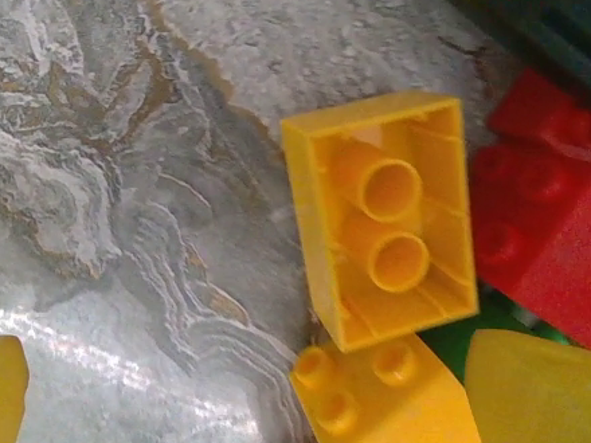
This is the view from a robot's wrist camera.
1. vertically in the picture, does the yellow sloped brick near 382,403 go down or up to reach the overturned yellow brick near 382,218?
up
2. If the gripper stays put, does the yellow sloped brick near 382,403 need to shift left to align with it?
yep
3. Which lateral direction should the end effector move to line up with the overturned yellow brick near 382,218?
right
